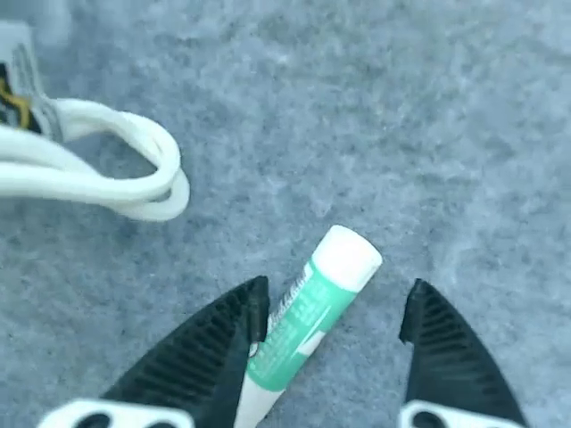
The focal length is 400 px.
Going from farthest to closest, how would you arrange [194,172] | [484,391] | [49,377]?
[49,377] → [194,172] → [484,391]

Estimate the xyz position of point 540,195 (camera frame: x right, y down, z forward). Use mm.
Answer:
(77, -6, 128)

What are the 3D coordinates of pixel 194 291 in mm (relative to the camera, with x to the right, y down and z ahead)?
(-39, 30, 155)

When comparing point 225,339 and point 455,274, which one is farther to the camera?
point 455,274

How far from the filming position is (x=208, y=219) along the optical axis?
147 millimetres

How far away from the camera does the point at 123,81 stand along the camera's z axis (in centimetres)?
14.1

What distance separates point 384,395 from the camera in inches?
6.00

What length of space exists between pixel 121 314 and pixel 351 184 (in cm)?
10.5

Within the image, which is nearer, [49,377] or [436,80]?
[436,80]

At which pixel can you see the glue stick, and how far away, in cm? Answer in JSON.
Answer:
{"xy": [308, 322], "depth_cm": 13.3}

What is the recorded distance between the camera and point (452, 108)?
0.126 meters

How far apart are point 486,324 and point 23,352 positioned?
0.189 m

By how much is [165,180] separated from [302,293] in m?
0.059

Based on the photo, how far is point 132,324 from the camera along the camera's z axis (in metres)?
0.162

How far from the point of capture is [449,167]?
0.427ft

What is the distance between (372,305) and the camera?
0.145 m

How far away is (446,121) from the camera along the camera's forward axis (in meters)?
0.127

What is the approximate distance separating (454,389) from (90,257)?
0.137m
